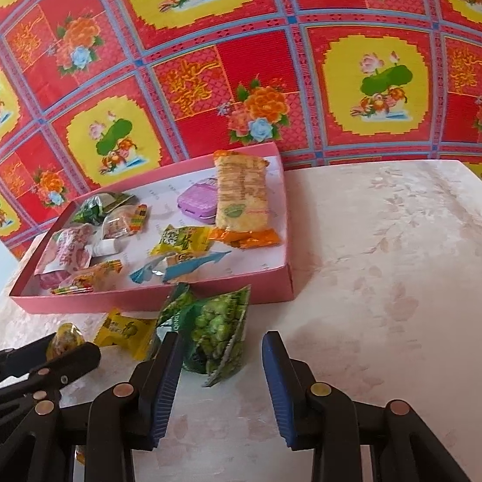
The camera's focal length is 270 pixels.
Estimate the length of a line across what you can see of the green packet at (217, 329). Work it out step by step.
Actual span ≈ 4.4 cm
Endpoints: (208, 298), (231, 375)
Apparent span = √((231 - 208)² + (375 - 298)²) = 80 px
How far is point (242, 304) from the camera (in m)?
0.14
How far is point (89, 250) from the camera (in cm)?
24.7
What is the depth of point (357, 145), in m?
0.24
